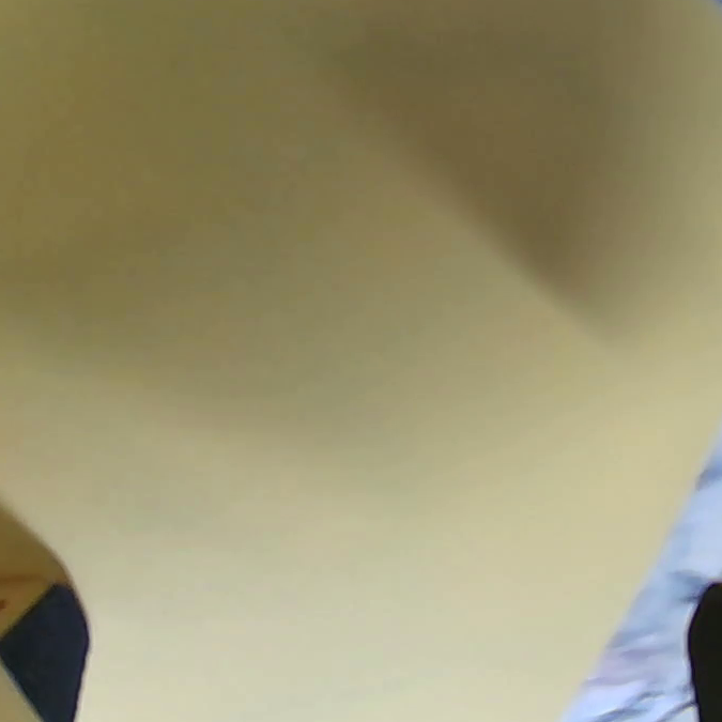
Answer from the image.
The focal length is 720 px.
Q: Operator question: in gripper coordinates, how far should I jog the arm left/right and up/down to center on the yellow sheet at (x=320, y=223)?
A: left: 2 millimetres and up: 47 millimetres
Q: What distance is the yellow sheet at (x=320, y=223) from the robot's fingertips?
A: 53 millimetres
